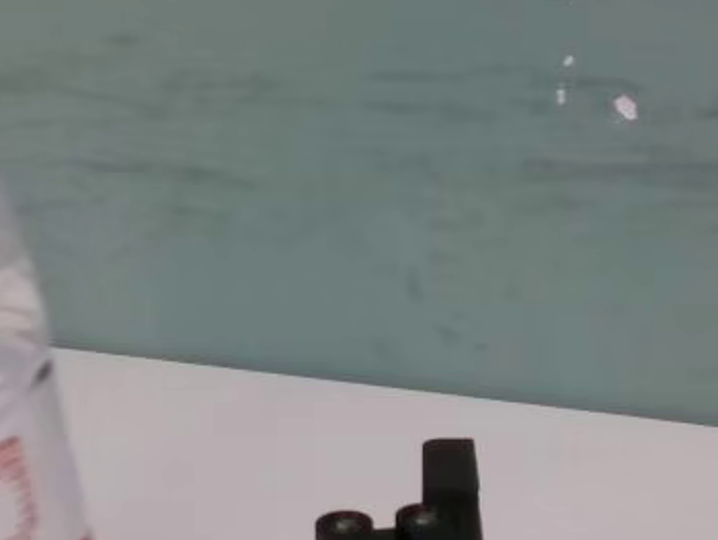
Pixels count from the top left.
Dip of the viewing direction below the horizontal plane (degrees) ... 17
